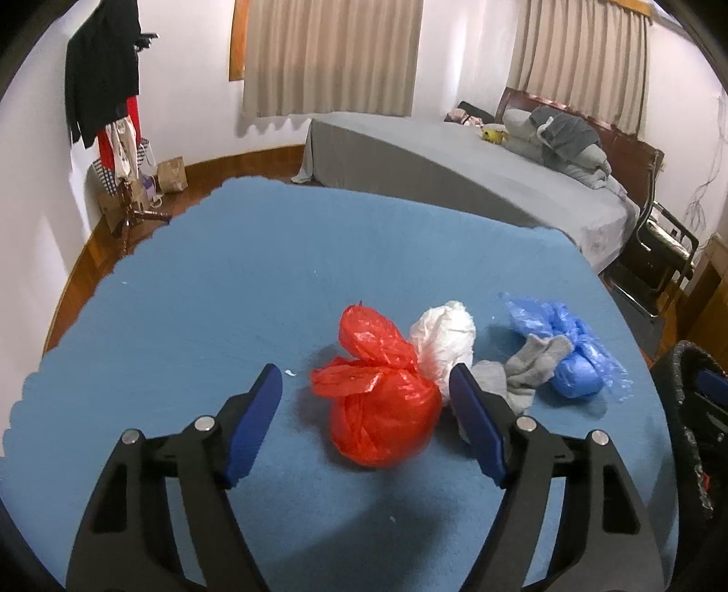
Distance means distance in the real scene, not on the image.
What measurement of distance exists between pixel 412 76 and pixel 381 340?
2871mm

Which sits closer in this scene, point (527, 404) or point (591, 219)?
point (527, 404)

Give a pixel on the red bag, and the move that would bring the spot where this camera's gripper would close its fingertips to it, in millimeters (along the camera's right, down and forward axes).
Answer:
[380, 417], offset (6, 18, -15)

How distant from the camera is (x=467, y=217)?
349 millimetres

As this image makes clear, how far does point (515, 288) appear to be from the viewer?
250mm

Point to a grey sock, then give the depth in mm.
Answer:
[523,371], 128 mm

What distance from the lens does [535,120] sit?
122.8 centimetres

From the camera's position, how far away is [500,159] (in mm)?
1087

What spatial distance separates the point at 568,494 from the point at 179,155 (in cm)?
245.0

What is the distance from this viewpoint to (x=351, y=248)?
27.4cm

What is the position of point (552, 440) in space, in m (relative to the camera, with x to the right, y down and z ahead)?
(0.054, 0.041, 0.060)

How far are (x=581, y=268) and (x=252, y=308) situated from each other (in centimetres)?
40.9

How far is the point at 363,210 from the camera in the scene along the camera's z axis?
0.338m

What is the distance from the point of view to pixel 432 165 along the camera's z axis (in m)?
0.888

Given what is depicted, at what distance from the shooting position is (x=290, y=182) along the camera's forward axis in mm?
1803

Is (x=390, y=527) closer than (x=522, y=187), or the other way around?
(x=390, y=527)

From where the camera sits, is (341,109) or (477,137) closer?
(477,137)

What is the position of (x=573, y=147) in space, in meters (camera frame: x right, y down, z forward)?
(1.177, -0.864, 1.097)

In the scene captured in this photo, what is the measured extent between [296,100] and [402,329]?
7.560 feet
